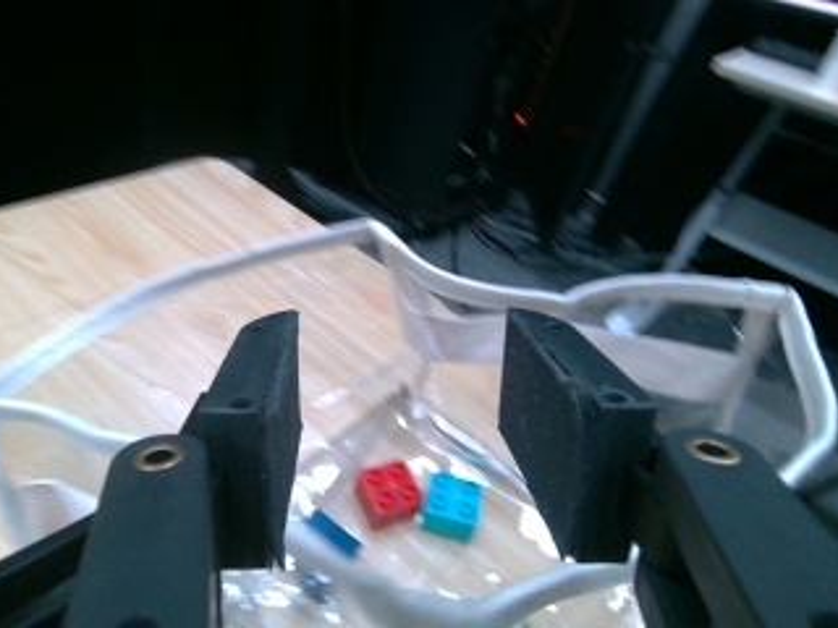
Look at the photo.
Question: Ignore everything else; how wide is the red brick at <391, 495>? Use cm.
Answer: The true width of the red brick at <391, 495> is 3.6 cm.

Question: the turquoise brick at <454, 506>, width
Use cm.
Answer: The turquoise brick at <454, 506> measures 3.3 cm across.

